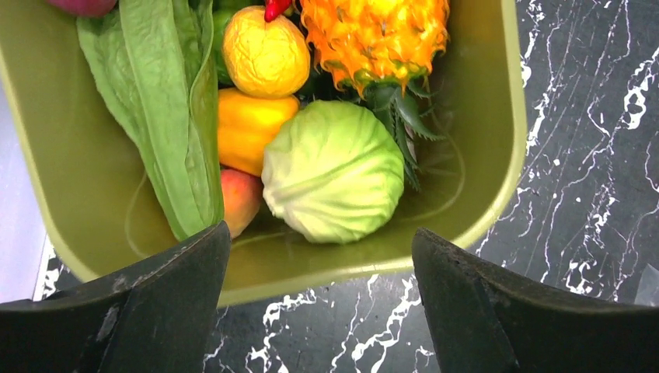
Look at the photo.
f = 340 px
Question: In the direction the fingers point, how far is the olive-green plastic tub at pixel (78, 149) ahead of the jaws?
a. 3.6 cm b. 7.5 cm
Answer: b

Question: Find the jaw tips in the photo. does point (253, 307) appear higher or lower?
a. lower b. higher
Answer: a

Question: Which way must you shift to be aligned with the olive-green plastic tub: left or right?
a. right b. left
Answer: b

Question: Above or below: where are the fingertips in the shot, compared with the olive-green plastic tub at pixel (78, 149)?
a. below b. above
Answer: a

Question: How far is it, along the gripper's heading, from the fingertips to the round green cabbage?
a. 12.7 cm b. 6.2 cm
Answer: b

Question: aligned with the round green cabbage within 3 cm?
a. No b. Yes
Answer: b

